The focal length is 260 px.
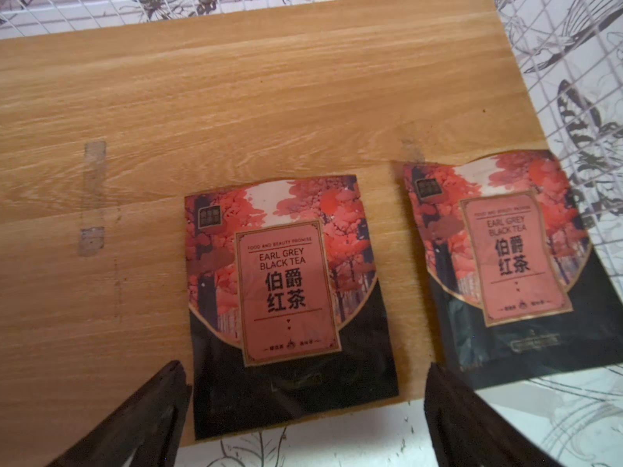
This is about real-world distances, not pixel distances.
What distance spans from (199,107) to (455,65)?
137 millimetres

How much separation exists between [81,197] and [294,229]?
0.099 m

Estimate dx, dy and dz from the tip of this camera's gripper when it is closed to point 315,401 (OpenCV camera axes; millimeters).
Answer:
(3, 8, -1)

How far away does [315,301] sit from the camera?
0.102 metres

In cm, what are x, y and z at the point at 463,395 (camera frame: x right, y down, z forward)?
(4.4, 4.4, 7.8)

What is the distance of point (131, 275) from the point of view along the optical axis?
0.355 feet

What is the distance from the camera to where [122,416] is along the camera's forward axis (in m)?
0.069

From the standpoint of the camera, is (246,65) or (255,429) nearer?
(255,429)

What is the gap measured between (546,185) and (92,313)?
0.196 metres

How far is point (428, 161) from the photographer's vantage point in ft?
0.408

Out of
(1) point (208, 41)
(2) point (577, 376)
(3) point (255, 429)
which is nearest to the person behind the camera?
(3) point (255, 429)

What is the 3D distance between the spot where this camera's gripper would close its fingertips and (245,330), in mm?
28

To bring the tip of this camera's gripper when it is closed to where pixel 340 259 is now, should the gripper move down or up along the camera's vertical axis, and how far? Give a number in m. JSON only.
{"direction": "up", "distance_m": 0.039}

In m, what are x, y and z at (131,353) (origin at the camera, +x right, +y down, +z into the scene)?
(-0.069, 0.043, 0.100)

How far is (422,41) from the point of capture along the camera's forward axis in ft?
0.470

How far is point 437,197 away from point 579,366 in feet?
0.253

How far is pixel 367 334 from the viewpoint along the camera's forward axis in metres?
0.101

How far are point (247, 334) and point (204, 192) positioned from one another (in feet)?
0.204

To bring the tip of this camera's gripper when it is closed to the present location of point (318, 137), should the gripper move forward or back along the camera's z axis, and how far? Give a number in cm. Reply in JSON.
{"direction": "forward", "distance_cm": 3.4}

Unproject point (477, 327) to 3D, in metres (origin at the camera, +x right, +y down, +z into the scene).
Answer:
(0.063, 0.033, 0.101)

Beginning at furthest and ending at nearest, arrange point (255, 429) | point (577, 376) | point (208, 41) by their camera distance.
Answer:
1. point (208, 41)
2. point (577, 376)
3. point (255, 429)

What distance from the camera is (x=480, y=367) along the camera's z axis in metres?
0.098

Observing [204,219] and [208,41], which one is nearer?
[204,219]

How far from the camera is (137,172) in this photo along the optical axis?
0.402 ft

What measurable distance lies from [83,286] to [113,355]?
30mm

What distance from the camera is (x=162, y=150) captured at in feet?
0.414

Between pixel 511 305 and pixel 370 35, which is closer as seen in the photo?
pixel 511 305
